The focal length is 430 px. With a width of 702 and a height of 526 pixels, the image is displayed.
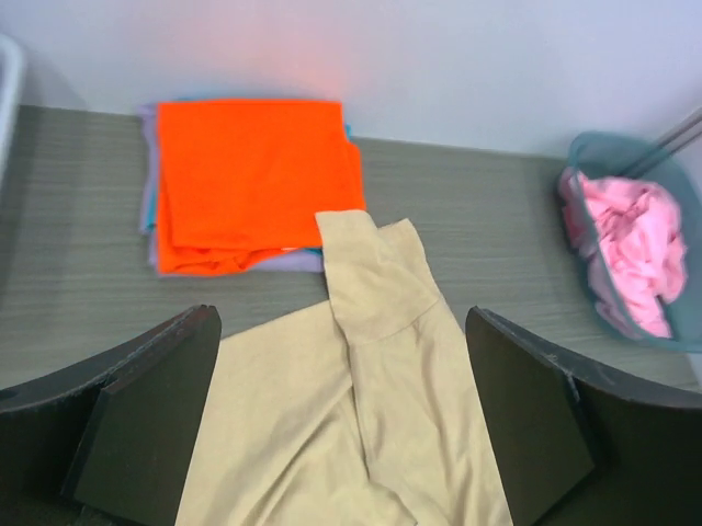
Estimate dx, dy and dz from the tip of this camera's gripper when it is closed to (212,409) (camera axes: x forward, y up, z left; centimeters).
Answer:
(28.3, -12.7, 13.8)

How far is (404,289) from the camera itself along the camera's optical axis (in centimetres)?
55.5

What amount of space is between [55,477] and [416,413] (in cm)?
46.3

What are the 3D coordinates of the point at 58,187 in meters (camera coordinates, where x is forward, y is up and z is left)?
(0.479, 0.087, 0.330)

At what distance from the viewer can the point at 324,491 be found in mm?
427

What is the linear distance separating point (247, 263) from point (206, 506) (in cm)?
24.0

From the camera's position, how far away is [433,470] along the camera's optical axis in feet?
1.54

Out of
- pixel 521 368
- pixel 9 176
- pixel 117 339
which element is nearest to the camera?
pixel 521 368

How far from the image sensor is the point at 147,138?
529 millimetres

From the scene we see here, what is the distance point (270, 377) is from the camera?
0.46 meters

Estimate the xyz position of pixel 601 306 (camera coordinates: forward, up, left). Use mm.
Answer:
(622, -60, -363)

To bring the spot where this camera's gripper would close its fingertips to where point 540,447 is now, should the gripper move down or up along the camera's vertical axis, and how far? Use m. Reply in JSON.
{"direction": "down", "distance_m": 0.022}

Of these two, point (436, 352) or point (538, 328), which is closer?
point (436, 352)

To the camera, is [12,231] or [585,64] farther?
[585,64]

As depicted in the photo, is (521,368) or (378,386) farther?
(378,386)

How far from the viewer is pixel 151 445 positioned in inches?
3.87

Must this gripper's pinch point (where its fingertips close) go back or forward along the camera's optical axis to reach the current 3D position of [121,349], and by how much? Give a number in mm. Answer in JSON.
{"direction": "back", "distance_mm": 48}

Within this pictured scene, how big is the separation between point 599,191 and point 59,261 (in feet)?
2.51

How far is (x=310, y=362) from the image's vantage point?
48.2 cm

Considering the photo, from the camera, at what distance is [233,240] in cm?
46.4

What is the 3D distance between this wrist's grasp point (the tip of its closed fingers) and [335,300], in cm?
37.2

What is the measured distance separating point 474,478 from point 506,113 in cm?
49.8

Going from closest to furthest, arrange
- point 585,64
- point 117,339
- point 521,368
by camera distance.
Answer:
point 521,368 < point 117,339 < point 585,64

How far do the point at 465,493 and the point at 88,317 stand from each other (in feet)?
1.45

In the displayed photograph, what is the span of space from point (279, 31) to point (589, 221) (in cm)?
48.2

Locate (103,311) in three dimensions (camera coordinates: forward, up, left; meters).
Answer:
(0.440, -0.048, 0.256)

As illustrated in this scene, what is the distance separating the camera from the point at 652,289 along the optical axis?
651 mm
